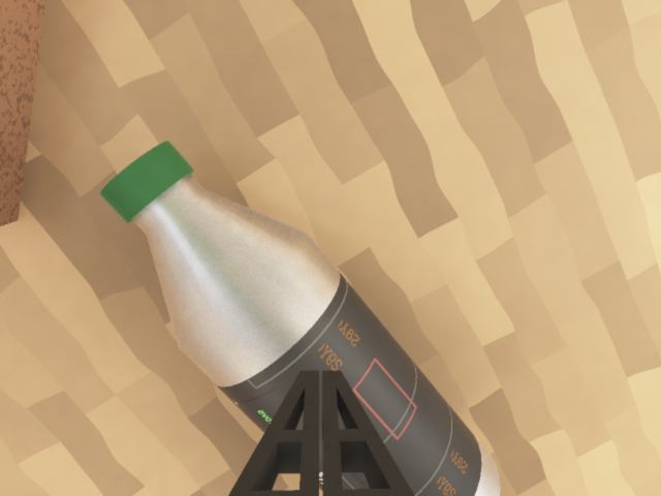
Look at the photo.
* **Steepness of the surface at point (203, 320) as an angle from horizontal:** 32 deg
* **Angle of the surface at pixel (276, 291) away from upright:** 63 deg
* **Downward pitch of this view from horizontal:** 74 deg
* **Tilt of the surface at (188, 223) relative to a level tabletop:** 32 deg
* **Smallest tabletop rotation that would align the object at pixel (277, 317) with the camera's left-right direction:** 52 deg
